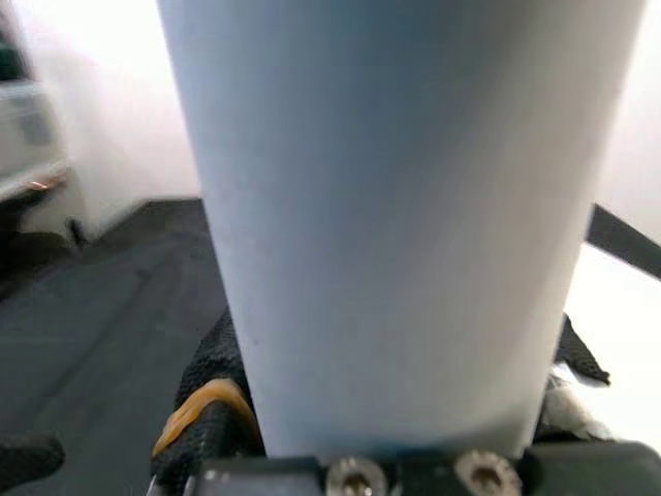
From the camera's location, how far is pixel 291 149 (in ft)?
0.143

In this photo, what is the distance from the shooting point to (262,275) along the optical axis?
0.054 meters

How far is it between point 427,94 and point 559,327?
0.043m

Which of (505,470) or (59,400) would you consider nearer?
(505,470)

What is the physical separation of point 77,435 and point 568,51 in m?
0.397

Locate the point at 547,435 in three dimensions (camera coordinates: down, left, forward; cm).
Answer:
(3.2, -3.6, 6.9)

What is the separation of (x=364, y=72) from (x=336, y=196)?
1.3 centimetres

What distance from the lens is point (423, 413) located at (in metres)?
0.058

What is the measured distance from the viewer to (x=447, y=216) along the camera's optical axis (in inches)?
1.77

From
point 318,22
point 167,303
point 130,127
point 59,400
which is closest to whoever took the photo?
point 318,22

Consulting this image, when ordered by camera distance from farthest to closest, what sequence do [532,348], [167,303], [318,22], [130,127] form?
[130,127], [167,303], [532,348], [318,22]

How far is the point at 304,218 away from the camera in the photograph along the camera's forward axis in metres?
0.047

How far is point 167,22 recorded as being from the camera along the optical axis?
4.8 centimetres

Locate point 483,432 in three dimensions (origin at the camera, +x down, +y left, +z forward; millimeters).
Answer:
(28, -23, 62)

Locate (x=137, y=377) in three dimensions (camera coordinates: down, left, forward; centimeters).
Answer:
(12.3, 17.6, 38.0)

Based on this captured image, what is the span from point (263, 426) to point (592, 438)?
0.052 metres

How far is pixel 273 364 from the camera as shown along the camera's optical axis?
6.1 centimetres

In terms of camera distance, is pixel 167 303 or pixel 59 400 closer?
pixel 59 400

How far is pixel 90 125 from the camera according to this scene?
79.8cm

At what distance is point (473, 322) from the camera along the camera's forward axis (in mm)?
52

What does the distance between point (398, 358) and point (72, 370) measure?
420 millimetres

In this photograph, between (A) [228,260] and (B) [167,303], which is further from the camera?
(B) [167,303]

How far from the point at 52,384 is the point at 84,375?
0.080 feet
